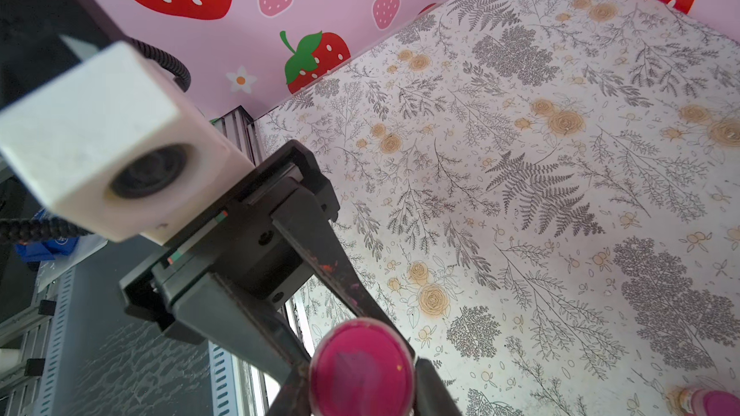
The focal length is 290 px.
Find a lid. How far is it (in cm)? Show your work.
Location: (361, 376)
Edges: (310, 383), (414, 383)
Apparent size = 414 - 310 = 104 px
True size ≈ 3.1 cm
Distance from the camera = focal length × true size / apparent size = 290 × 3.1 / 104 = 8.6 cm
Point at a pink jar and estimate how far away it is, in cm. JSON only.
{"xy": [700, 404], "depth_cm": 25.7}
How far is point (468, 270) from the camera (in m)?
0.39
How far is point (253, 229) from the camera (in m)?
0.12
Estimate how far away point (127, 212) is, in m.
0.07
